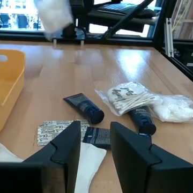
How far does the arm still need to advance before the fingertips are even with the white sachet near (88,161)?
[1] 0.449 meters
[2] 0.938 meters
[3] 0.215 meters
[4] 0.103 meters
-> [4] 0.103 meters
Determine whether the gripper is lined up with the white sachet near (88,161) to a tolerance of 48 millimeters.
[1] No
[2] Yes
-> [1] No
